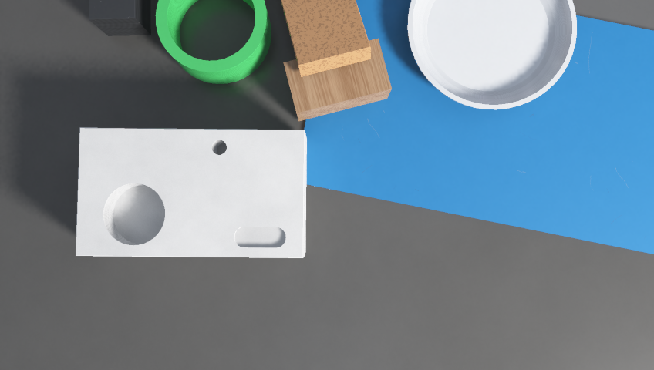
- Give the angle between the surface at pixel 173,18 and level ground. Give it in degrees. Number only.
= 90
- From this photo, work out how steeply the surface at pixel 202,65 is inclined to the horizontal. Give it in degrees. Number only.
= 0
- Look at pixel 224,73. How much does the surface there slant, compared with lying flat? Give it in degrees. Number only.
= 89
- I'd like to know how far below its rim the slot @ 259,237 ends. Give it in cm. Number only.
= 0.4
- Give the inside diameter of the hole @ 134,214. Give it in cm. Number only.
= 5.1
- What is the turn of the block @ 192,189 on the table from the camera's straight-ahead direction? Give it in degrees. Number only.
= 89
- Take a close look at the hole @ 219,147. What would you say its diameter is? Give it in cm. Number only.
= 1.2
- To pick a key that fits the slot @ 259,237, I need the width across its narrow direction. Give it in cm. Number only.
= 1.7
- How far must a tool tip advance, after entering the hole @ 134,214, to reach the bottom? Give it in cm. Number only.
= 2.5
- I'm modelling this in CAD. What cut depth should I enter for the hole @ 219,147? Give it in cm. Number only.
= 2.4
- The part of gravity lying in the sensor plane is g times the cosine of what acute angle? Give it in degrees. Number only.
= 86
